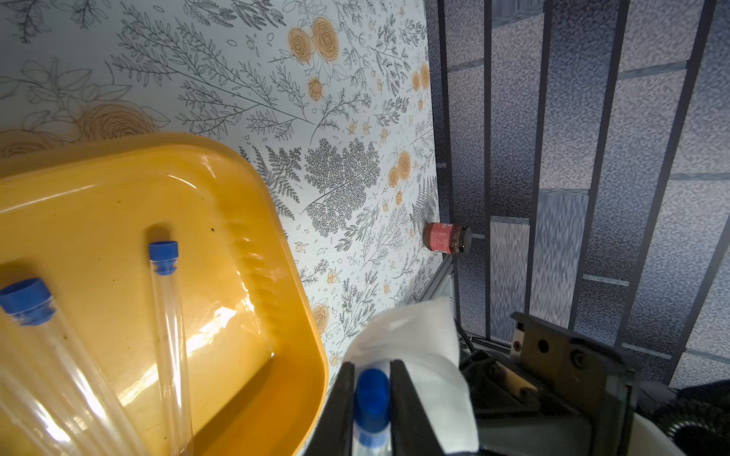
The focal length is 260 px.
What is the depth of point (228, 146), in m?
0.212
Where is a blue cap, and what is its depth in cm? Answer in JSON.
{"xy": [373, 388], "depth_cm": 8.5}
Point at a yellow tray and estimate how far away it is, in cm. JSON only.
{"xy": [100, 198], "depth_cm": 15.3}
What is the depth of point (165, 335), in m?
0.185
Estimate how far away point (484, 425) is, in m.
0.114
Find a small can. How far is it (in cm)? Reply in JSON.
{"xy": [447, 238], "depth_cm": 49.9}
